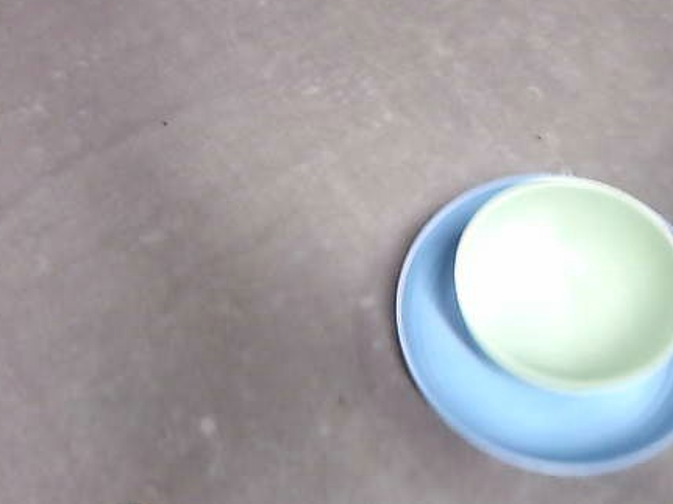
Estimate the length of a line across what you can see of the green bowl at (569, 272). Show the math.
Actual size: about 12.9 cm
Edges: (545, 180), (599, 385)
Apparent size = sqrt((599 - 545)^2 + (385 - 180)^2) = 212 px
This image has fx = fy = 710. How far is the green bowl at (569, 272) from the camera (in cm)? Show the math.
Distance = focal length * actual size / apparent size = 710 * 12.9 / 212 = 43.2 cm
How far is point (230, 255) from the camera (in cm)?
47.0
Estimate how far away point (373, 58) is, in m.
0.538
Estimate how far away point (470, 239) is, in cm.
41.6
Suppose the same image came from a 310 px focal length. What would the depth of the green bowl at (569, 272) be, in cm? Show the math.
Distance = focal length * actual size / apparent size = 310 * 12.9 / 212 = 18.9 cm
